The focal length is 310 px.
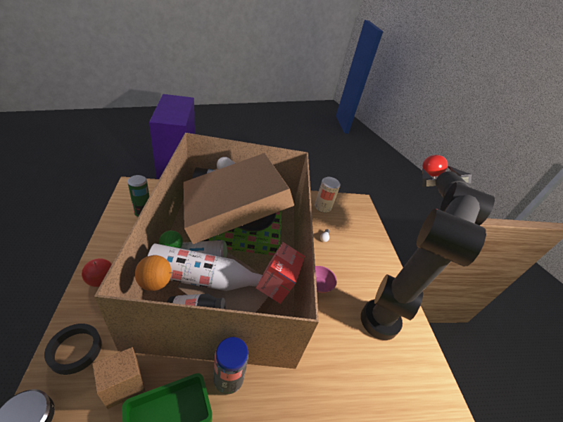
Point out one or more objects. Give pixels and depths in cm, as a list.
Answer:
- box (281, 273): 65.4 cm
- bowl (324, 279): 91.2 cm
- can (138, 193): 90.9 cm
- bottle (205, 269): 69.6 cm

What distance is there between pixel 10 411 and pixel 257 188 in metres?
0.626

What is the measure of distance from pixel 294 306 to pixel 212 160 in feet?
1.802

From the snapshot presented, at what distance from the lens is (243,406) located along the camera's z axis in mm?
641

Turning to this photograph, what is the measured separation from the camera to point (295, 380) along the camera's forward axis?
2.279 ft

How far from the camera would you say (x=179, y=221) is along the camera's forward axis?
3.251 ft

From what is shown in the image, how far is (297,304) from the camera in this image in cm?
79.0

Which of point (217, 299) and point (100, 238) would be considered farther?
point (100, 238)

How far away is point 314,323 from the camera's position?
572mm

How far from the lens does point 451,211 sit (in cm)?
62.4

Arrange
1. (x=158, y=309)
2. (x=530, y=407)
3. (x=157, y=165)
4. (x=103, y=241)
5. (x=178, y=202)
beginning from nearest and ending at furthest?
(x=158, y=309)
(x=103, y=241)
(x=178, y=202)
(x=530, y=407)
(x=157, y=165)

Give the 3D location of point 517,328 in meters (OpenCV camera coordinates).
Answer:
(1.550, 0.774, 2.019)

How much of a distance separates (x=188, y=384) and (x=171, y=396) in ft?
0.125

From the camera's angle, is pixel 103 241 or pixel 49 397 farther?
pixel 103 241

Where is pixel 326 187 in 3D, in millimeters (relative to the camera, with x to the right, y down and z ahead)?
(158, -82, 1068)

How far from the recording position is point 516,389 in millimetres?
1712

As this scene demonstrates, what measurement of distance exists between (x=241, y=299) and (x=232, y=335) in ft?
0.421

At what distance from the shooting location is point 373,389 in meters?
0.708
